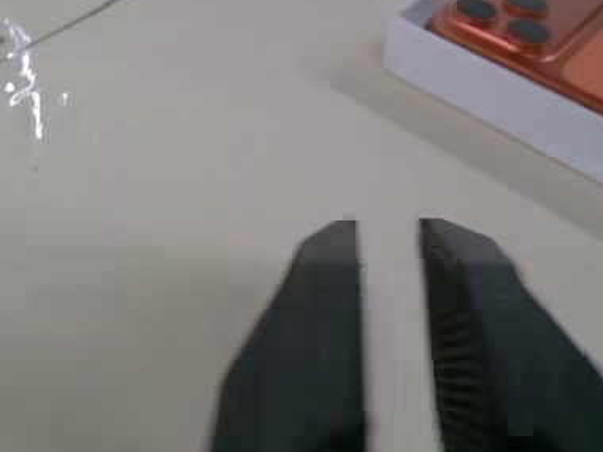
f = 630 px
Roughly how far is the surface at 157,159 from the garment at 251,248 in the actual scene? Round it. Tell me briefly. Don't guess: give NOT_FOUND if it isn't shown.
NOT_FOUND
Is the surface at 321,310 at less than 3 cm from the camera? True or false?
false
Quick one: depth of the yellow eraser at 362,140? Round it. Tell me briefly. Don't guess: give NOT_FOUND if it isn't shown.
NOT_FOUND
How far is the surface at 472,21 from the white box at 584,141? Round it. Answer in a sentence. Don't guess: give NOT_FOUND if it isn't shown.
The actual distance between the surface at 472,21 and the white box at 584,141 is close to 5 cm.
